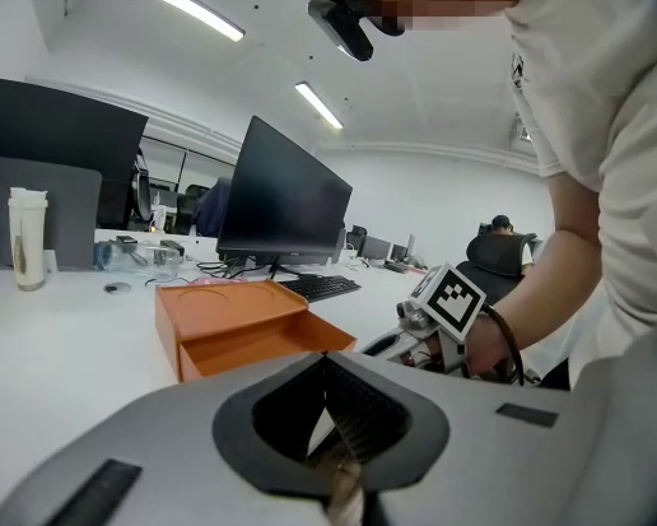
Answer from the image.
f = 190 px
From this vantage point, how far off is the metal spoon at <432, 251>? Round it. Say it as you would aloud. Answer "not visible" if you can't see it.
not visible
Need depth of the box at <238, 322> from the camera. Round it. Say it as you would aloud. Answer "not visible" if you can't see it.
twenty-seven centimetres
